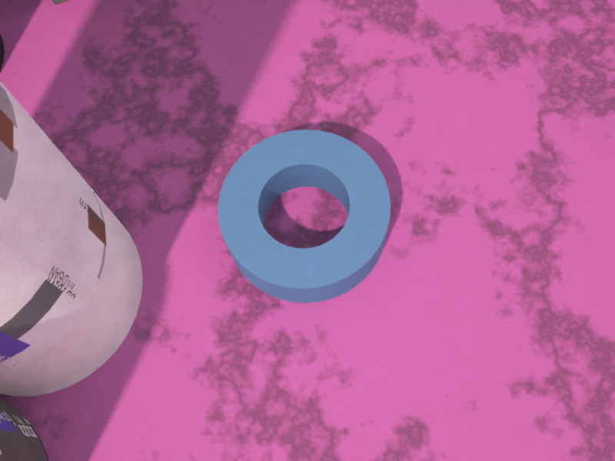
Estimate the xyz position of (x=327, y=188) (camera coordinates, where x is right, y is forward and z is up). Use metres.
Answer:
(0.007, 0.244, 0.016)

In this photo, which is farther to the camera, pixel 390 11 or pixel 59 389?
pixel 390 11

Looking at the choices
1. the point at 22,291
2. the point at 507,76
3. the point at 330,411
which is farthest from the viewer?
the point at 507,76

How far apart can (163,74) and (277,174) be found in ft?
0.25

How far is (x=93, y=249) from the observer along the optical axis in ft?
0.62

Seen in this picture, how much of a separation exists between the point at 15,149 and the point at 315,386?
125 mm

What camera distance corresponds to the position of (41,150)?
0.523 feet

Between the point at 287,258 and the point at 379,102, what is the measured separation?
0.08 meters

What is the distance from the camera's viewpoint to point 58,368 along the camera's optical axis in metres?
0.20

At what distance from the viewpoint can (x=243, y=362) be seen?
0.22 meters

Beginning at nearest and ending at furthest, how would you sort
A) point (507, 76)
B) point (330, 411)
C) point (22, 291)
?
point (22, 291) → point (330, 411) → point (507, 76)

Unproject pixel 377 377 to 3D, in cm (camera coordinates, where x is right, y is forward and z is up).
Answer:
(2.4, 22.0, -5.0)

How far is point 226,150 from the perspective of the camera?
25.4 centimetres

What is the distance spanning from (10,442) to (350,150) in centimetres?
14.4

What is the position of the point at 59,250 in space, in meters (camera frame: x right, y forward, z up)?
(-0.065, 0.168, -0.005)

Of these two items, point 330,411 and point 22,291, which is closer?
point 22,291

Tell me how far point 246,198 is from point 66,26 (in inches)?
4.98

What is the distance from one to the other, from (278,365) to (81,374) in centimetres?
6.7

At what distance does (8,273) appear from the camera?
0.15m

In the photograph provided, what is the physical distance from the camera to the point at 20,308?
0.16 metres

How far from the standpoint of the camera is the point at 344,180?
226 millimetres

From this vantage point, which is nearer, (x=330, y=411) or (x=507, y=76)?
(x=330, y=411)

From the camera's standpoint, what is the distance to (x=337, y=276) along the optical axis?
0.702 ft
